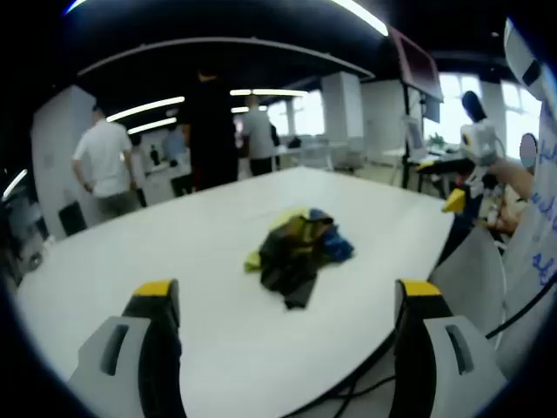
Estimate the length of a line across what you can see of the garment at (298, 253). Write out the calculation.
Real size ≈ 13.9 cm
Edge pixels: (272, 228), (317, 271)
Apparent size = √((317 − 272)² + (271 − 228)²) = 62 px
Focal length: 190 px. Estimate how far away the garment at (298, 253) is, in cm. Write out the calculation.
Depth = focal length × real size ÷ apparent size = 190 × 13.9 ÷ 62 = 42.6 cm
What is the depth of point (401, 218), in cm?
56.6
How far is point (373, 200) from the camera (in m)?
0.731
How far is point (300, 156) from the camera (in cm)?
271.9
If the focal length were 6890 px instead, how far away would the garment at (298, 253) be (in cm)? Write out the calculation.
Depth = focal length × real size ÷ apparent size = 6890 × 13.9 ÷ 62 = 1544.7 cm
